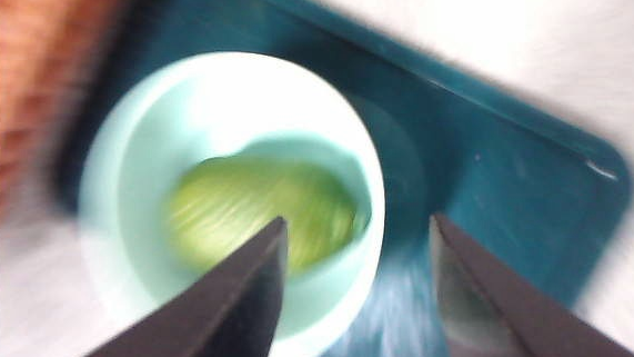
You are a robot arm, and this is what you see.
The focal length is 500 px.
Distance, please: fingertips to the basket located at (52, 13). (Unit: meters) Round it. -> 0.19
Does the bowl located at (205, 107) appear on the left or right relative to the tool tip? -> left
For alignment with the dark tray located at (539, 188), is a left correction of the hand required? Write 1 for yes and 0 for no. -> 0
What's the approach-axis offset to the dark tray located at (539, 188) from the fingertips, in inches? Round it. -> 3
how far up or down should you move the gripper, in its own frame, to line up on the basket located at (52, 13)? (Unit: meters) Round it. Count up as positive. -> 0.03
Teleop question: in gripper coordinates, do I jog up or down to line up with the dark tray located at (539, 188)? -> down
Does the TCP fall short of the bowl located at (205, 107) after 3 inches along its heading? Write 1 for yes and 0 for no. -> 1
